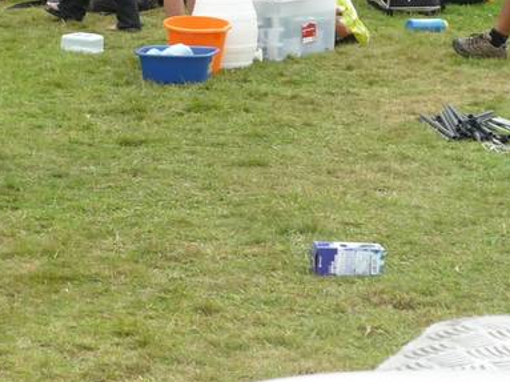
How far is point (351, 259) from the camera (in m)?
5.30
